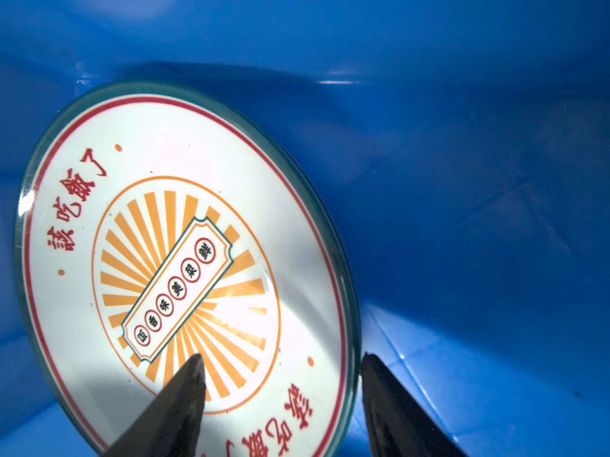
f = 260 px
1. Is the spot at (483, 187) set back farther from the camera than the orange sunburst at (171, 217)?
A: Yes
B: No
B: No
2. Give the depth of the spot at (462, 332) relative to the camera.
A: 5.2 centimeters
B: 11.0 centimeters
C: 23.4 centimeters
B: 11.0 centimeters
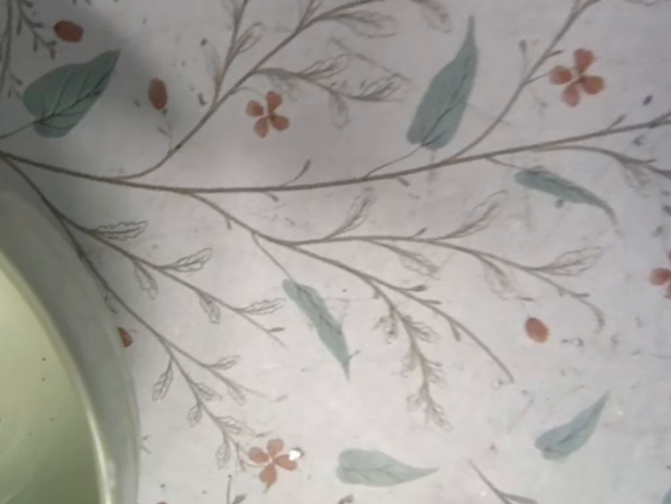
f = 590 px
3. Give the depth of the spot at (403, 327) relative to the camera.
A: 4.5 centimeters
B: 9.2 centimeters
C: 18.9 centimeters
D: 38.6 centimeters
C: 18.9 centimeters
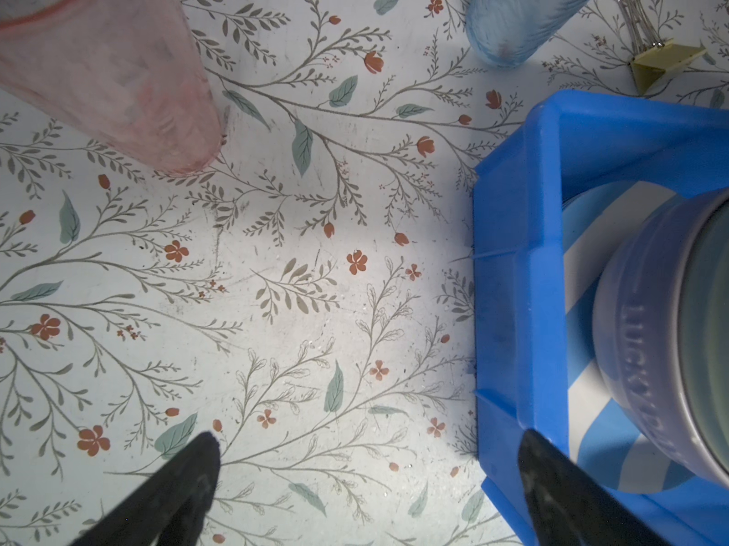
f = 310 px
4. Give the depth of the lavender bowl at (633, 340) relative to the camera.
A: 15.5 centimeters
B: 10.5 centimeters
A: 15.5 centimeters
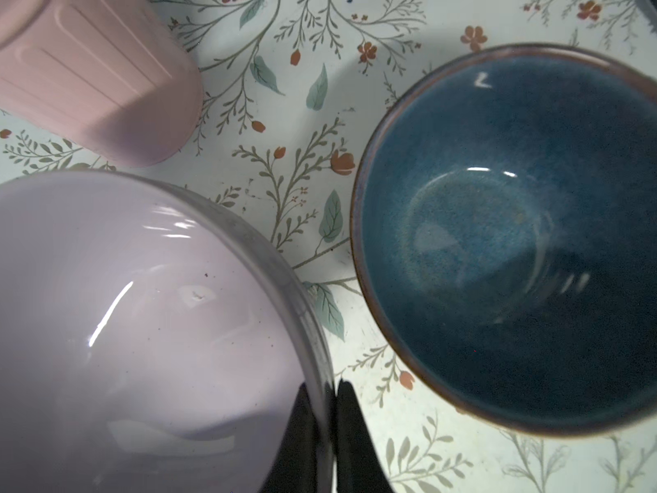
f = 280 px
5. Give the depth of the pink bowl at (118, 319) relative to the camera.
A: 3.3 centimeters
B: 13.3 centimeters
C: 6.6 centimeters
D: 1.6 centimeters
B: 13.3 centimeters
